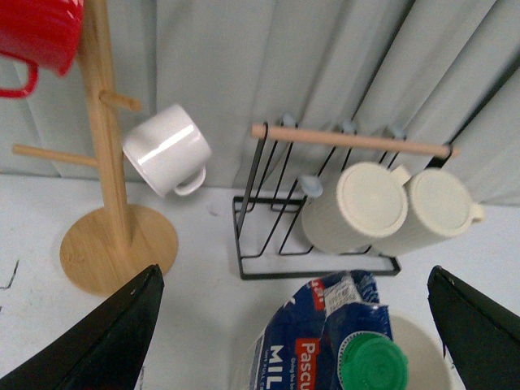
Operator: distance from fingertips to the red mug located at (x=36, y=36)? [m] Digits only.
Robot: 0.182
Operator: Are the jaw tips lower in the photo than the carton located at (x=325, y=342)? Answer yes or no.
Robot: no
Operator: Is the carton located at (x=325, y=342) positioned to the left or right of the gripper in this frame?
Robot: right
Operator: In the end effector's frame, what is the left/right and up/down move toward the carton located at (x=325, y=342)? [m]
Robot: right by 0.029, down by 0.097
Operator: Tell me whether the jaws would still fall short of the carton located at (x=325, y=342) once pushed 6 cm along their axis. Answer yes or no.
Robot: no
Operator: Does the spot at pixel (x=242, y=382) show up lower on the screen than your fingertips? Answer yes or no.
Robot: yes
